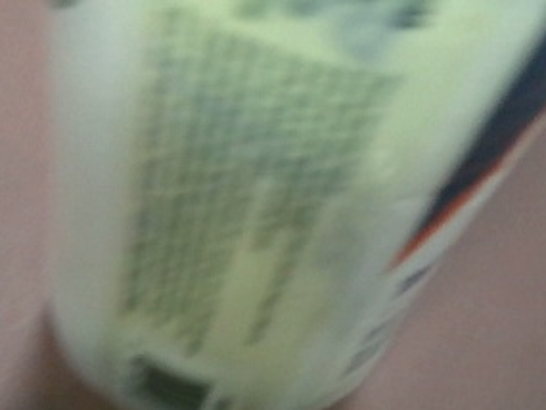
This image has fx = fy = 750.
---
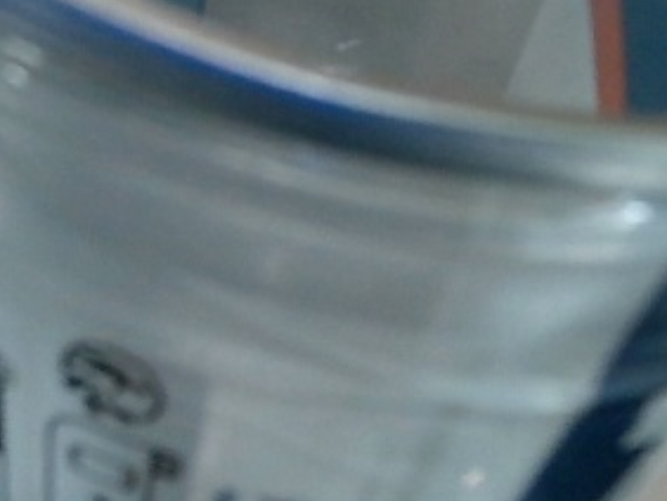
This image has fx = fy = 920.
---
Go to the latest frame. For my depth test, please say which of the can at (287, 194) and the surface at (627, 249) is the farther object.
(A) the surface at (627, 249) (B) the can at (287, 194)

A

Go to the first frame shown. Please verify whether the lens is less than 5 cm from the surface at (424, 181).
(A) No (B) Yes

A

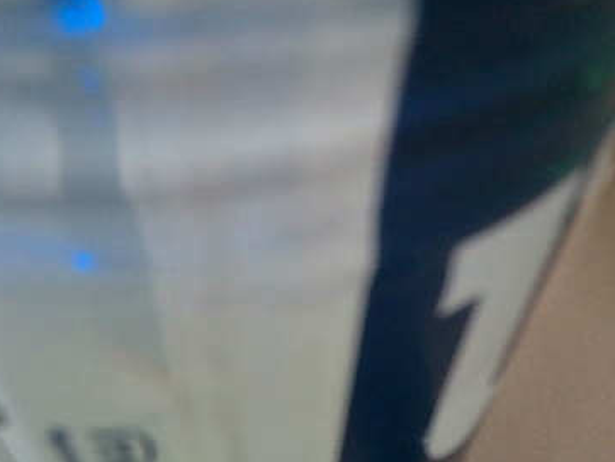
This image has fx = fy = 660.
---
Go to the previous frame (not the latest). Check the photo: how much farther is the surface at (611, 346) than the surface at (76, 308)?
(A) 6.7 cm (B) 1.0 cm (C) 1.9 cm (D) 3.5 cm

D

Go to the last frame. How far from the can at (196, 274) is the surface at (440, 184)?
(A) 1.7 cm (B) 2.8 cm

B

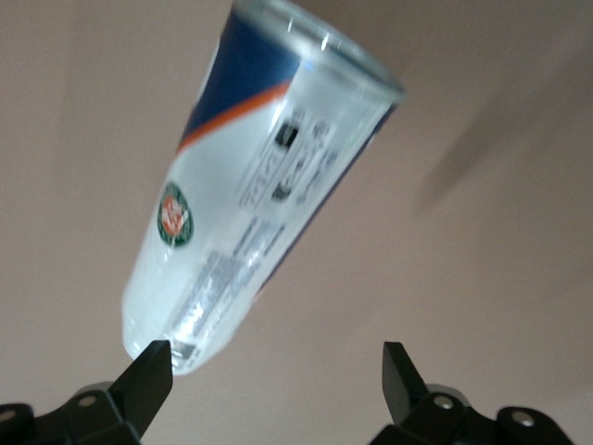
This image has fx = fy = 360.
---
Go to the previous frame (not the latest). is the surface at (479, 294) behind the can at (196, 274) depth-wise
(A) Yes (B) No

A

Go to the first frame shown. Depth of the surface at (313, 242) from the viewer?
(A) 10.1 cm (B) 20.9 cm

A

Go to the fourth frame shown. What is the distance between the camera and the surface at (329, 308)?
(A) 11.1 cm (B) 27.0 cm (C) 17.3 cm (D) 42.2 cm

B

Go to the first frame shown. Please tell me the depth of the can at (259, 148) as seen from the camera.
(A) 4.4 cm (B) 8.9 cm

B

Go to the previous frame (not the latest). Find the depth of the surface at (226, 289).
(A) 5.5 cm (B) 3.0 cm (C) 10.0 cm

A

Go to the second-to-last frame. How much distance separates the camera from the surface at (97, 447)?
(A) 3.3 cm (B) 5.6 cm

B

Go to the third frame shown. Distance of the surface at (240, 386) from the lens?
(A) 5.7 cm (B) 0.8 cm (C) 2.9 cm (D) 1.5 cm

A

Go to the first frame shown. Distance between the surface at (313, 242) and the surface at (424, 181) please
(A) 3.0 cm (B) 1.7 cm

B

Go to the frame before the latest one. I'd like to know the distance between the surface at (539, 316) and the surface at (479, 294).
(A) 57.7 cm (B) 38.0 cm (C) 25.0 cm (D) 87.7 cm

C

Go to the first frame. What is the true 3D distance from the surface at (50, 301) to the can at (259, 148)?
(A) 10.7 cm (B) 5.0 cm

A

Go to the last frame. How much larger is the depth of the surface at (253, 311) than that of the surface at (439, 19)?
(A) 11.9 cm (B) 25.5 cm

A

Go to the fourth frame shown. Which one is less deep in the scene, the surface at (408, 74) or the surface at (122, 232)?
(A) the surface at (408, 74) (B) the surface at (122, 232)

A

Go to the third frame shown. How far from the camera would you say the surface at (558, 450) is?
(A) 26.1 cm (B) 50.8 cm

A

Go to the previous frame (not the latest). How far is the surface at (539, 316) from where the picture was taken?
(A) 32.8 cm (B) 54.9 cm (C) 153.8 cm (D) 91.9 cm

A

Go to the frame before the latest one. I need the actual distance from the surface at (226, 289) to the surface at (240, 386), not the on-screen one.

0.9 cm

